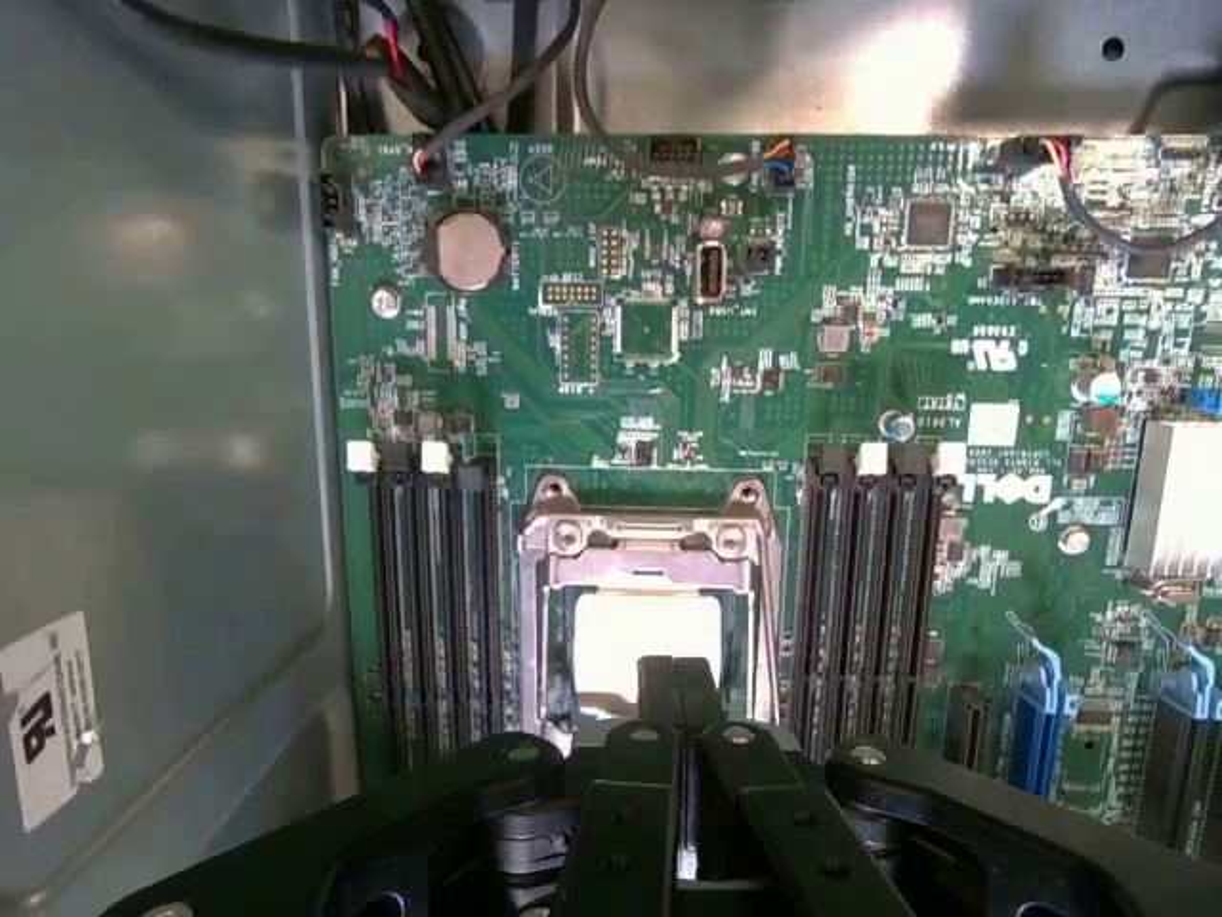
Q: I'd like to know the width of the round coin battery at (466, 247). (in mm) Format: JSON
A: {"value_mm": 18}
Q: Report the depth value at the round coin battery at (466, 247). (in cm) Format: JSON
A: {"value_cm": 19.8}
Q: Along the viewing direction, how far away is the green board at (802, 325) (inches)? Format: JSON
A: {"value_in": 8.0}
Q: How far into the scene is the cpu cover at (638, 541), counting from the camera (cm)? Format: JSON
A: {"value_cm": 21.3}
